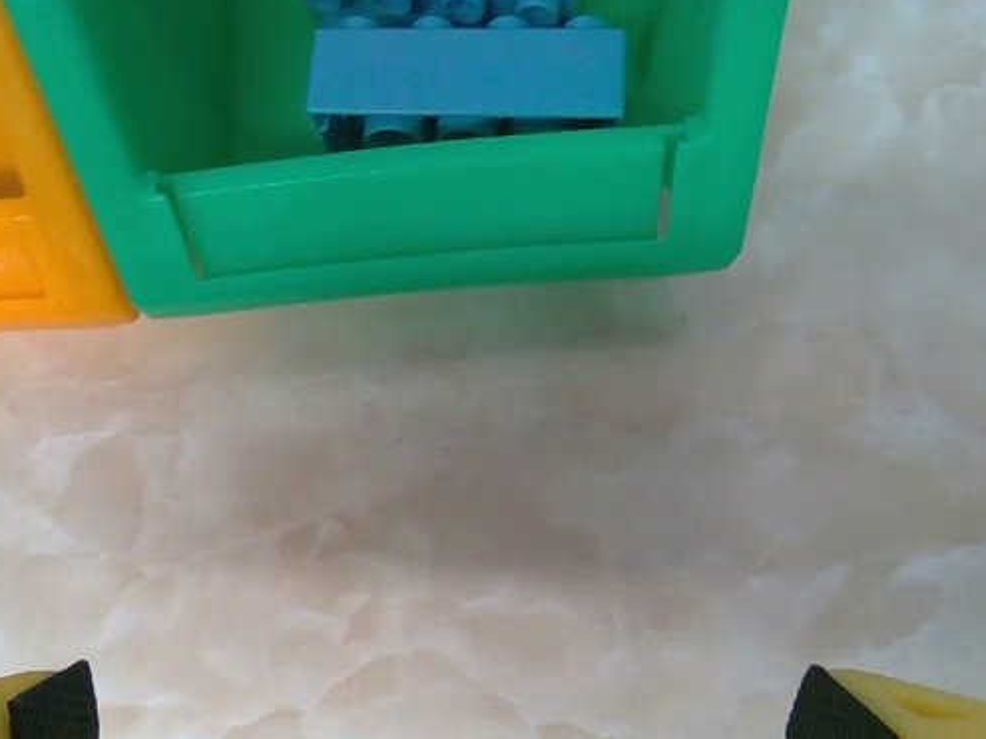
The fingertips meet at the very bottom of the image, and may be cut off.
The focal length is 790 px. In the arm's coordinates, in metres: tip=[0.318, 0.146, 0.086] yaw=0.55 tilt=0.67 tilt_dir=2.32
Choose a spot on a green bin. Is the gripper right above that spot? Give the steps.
Green bin: pixel (417, 228)
Where the gripper would land: (492, 651)
Gap right in the image ≈ -0.009 m
Gap up in the image ≈ 0.081 m
Image right, in the arm's axes = (cos(yaw), sin(yaw)) = (cos(0.55), sin(0.55)) = (0.853, 0.523)
Image up, in the arm's axes = (-sin(yaw), cos(yaw)) = (-0.523, 0.853)
Move = gap right × image right + gap up × image up = -0.009 × (0.853, 0.523) + 0.081 × (-0.523, 0.853) = (-0.050, 0.064) m
New position = tip + move = (0.318, 0.146) + (-0.050, 0.064) = (0.268, 0.210) m
Distance to move = √((-0.050)² + 0.064²) = 0.081 m
Lined up (within 0.02 m)? 0.081 ≥ 0.02, so no
